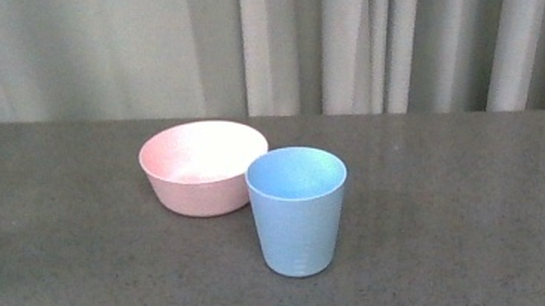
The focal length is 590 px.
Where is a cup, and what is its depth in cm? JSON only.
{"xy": [296, 183], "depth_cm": 48.9}
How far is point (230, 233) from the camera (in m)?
0.521
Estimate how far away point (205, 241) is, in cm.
51.3
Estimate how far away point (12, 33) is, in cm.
66.6
